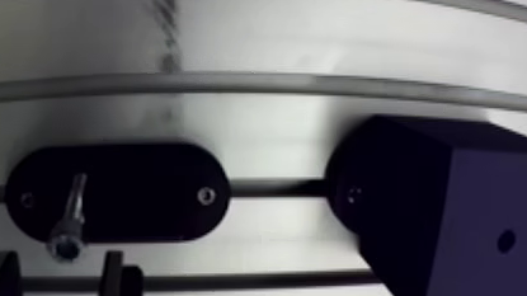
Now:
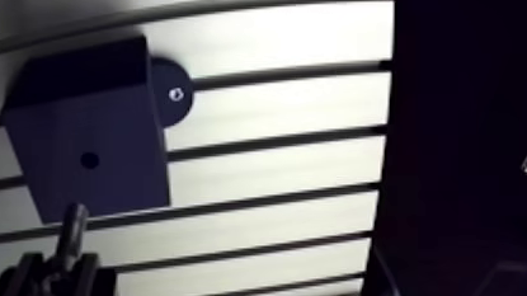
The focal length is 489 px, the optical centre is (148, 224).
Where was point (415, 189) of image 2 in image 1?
out of view
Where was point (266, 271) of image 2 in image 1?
out of view
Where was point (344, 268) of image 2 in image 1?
out of view
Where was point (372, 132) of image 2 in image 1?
out of view
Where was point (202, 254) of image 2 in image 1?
out of view
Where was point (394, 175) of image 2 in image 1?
out of view
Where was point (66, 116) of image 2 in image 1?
[508, 176]
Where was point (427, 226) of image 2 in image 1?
out of view
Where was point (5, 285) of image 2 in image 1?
on the gripper
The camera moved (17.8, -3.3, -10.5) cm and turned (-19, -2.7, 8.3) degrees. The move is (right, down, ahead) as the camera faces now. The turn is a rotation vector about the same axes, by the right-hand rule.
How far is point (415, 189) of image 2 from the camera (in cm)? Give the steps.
Same point in image 1: out of view, so can't triangulate
Estimated depth ≈ 153.6 cm
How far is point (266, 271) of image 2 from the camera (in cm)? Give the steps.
Same point in image 1: out of view, so can't triangulate
Estimated depth ≈ 40.3 cm
